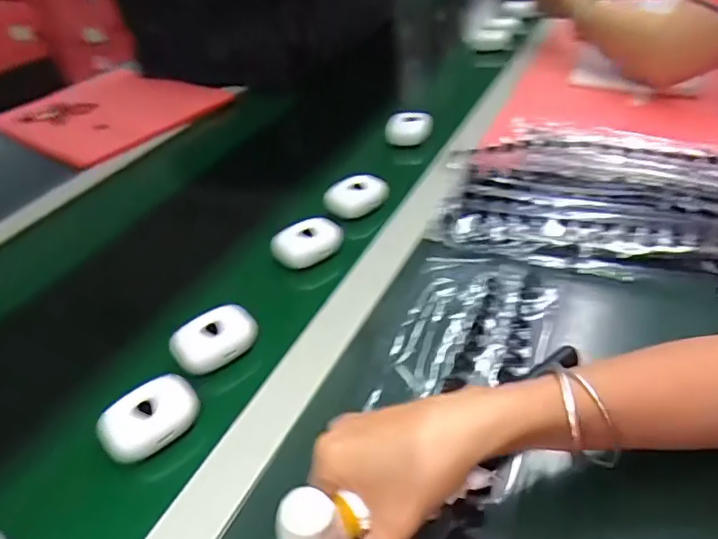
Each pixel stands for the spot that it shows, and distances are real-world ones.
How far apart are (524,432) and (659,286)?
26.2 cm

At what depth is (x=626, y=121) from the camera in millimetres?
711

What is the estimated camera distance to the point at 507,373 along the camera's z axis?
39.7 cm

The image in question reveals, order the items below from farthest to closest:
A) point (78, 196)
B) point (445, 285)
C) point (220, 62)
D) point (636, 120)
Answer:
point (220, 62)
point (636, 120)
point (78, 196)
point (445, 285)

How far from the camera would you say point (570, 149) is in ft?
1.90

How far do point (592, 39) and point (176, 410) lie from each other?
0.74m

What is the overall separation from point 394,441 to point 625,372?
0.13m

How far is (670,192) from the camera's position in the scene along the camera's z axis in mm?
463

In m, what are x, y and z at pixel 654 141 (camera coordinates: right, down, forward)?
(0.318, -0.137, 0.594)

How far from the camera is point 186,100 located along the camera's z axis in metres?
0.83

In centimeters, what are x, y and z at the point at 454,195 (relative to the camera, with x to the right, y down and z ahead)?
(9.2, -7.1, 53.1)

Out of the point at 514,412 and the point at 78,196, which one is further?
the point at 78,196

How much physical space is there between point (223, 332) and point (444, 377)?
17.3 centimetres

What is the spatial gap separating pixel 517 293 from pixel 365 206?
0.600 ft

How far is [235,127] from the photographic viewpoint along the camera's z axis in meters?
0.89

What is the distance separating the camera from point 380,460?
26.7cm

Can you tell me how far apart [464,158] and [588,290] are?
0.21 metres

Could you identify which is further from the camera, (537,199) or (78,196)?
(78,196)

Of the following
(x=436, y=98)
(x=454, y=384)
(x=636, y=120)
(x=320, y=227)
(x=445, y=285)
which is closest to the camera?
(x=454, y=384)

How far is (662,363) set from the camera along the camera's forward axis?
0.30m

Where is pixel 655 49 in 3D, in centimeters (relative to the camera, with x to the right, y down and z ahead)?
(46.1, -34.1, 86.0)

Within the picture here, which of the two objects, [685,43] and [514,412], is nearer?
[514,412]

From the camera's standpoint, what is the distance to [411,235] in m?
0.55
